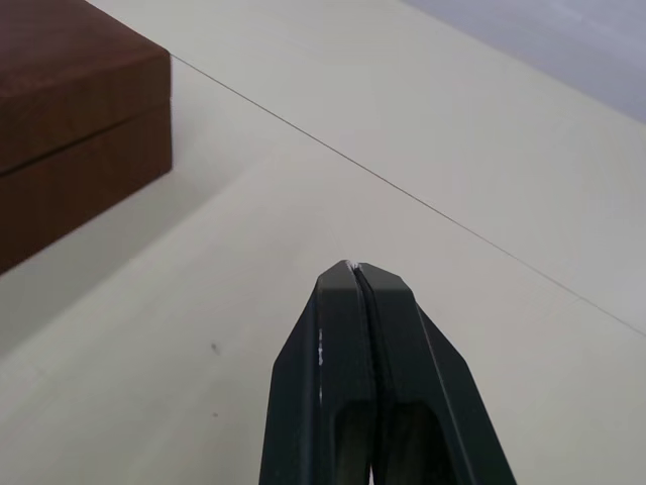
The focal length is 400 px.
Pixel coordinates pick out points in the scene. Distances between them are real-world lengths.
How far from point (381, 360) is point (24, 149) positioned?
0.550 ft

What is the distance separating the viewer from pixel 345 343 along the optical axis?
63 mm

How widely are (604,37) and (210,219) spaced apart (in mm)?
597

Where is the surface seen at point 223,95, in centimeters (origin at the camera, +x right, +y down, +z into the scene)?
(-7.8, -11.2, 30.7)

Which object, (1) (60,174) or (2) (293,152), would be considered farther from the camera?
(2) (293,152)

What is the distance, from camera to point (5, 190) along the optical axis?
0.158 metres

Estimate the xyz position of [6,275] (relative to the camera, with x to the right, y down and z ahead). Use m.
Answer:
(-0.149, 0.017, 0.183)

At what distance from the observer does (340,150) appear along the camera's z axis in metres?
0.305

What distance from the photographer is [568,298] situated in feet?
0.884

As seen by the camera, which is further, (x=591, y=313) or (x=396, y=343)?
(x=591, y=313)

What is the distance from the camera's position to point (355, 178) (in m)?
0.290

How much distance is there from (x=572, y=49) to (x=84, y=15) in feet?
1.998

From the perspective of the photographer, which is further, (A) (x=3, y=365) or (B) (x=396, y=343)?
(A) (x=3, y=365)

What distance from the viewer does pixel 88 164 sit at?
0.189m

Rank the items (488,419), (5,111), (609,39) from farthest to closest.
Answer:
(609,39) > (5,111) > (488,419)

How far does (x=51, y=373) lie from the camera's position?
6.46 inches

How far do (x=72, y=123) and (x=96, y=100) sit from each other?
1.5cm

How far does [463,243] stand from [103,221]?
228mm

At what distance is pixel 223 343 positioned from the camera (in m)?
0.185

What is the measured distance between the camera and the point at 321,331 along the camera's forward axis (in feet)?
0.215

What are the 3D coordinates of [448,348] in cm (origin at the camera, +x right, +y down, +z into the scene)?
(2.2, 1.9, 6.8)

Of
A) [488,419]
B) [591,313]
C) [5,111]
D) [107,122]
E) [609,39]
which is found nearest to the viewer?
[488,419]

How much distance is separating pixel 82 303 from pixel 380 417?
0.576ft
